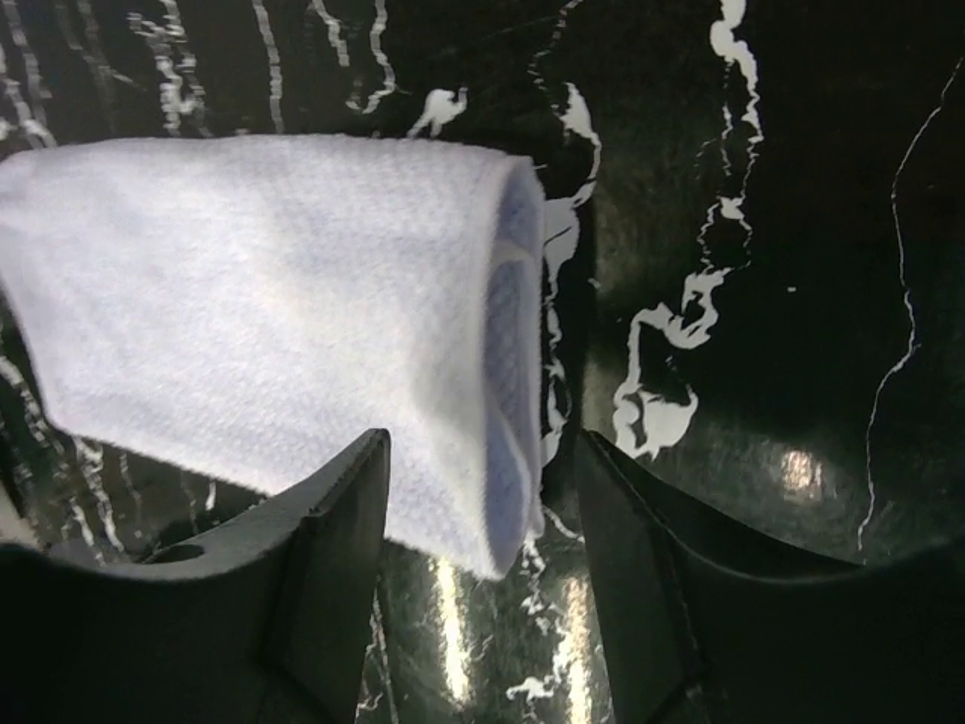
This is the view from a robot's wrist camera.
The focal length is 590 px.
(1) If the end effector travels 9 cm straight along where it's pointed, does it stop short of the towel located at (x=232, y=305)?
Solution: no
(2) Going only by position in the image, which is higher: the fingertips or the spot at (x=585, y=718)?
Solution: the fingertips
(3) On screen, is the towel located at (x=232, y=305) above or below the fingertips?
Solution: above
